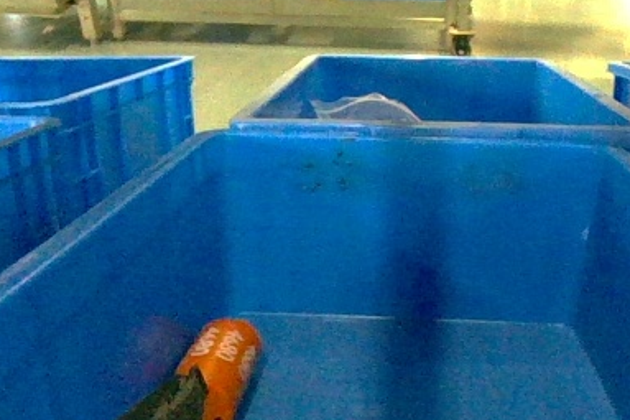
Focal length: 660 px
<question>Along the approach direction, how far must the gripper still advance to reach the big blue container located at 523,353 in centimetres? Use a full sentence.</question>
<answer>To be level with the big blue container located at 523,353, the gripper must still advance 32.5 cm.</answer>
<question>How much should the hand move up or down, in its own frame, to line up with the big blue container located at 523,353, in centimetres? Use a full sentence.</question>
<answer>In the tool frame, the vertical correction needed to align with the big blue container located at 523,353 is 25.9 cm down.</answer>
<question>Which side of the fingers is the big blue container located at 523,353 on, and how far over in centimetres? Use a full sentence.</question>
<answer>In the left-right direction, the big blue container located at 523,353 is displaced from the claw by 8.9 cm to the right.</answer>
